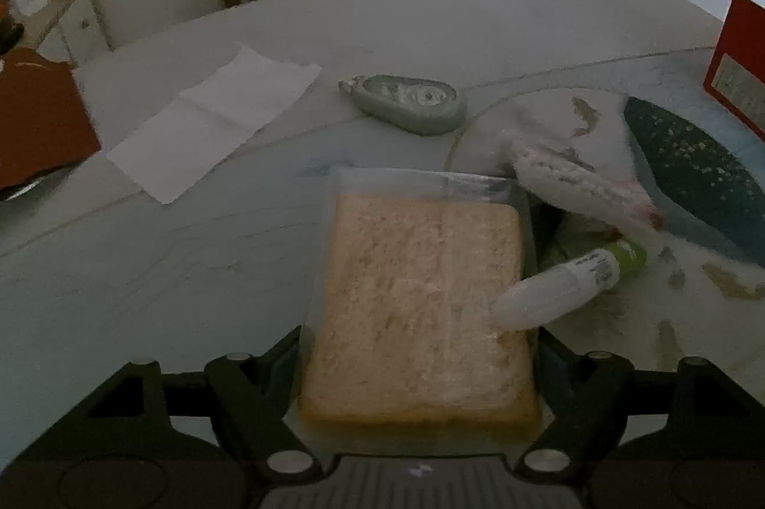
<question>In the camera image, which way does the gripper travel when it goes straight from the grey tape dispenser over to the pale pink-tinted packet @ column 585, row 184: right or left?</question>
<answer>right</answer>
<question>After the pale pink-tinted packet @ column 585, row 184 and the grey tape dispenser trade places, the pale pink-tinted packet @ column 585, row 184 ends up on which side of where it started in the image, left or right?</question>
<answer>left</answer>
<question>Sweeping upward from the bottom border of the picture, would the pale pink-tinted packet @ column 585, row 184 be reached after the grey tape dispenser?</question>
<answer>no</answer>
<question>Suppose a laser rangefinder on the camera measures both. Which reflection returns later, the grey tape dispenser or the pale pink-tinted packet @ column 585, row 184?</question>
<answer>the grey tape dispenser</answer>
